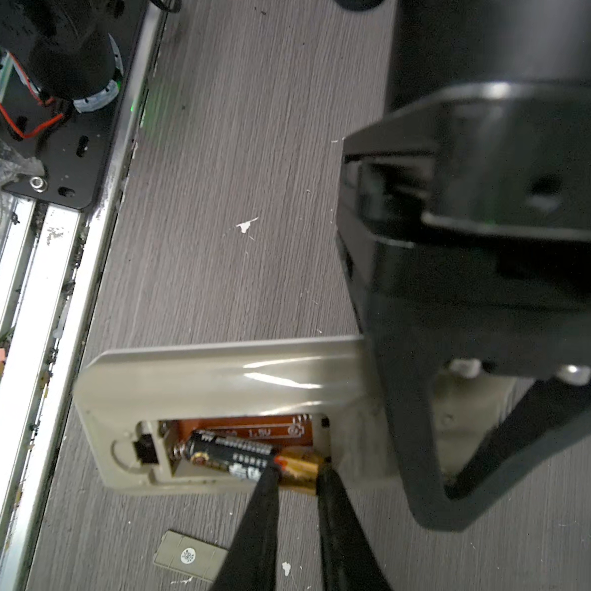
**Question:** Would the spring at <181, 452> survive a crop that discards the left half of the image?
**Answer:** no

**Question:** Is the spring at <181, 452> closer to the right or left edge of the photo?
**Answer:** left

